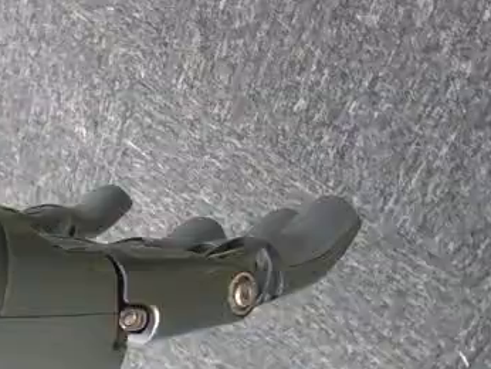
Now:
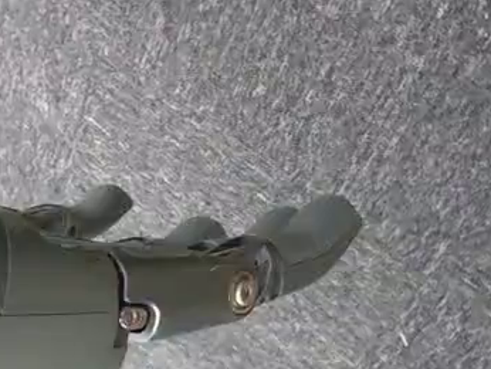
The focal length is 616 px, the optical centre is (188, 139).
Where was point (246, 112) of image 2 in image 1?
[287, 128]
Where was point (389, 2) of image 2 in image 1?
[432, 7]
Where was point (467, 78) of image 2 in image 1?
out of view
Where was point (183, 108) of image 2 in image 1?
[223, 127]
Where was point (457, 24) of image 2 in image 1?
out of view
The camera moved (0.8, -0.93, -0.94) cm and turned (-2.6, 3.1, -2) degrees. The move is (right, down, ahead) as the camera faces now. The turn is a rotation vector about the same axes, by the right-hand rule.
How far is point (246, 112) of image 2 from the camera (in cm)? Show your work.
Same point in image 1: (287, 128)
Lens distortion: small
With the camera's turn undone = (287, 128) rotated by (2.6, -3.1, 2) degrees = (254, 103)
Shift in y = 103 - 112 = -9 px, too small to triangulate
Depth ≈ 69.6 cm
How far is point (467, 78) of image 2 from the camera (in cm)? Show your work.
Same point in image 1: out of view, so can't triangulate
Depth ≈ 54.5 cm
